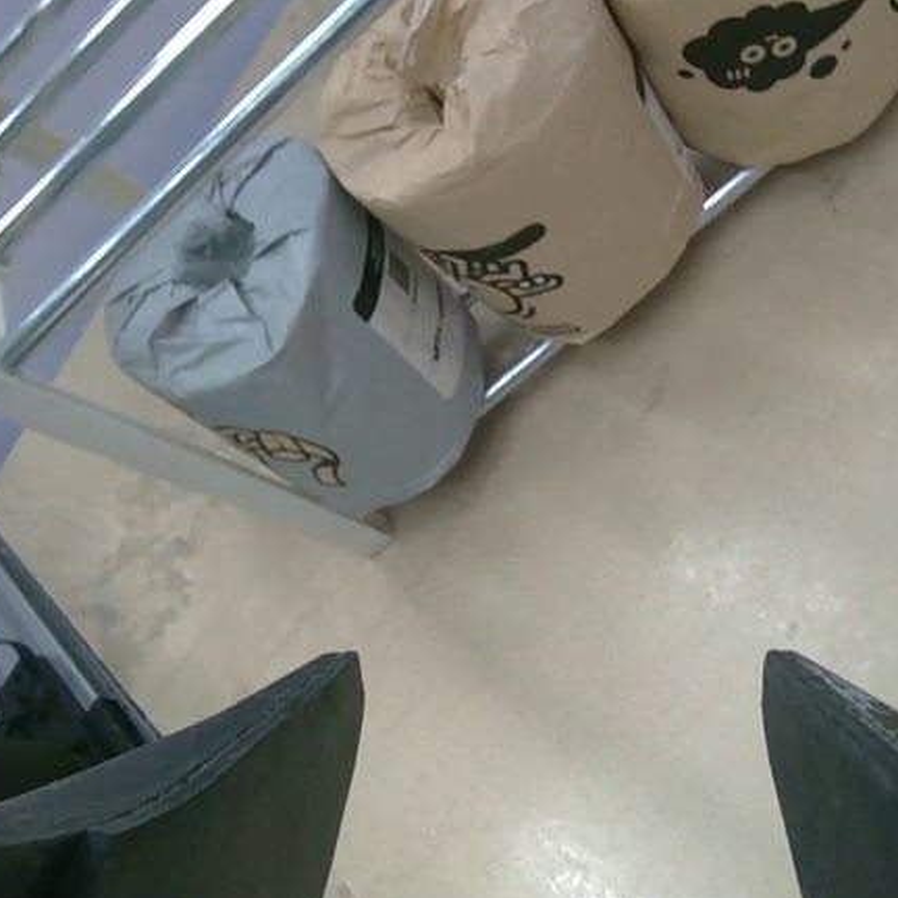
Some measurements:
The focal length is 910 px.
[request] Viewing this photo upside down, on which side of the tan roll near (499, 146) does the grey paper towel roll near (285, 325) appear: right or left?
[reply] right
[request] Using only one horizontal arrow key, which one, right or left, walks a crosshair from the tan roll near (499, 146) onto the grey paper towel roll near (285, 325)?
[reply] left
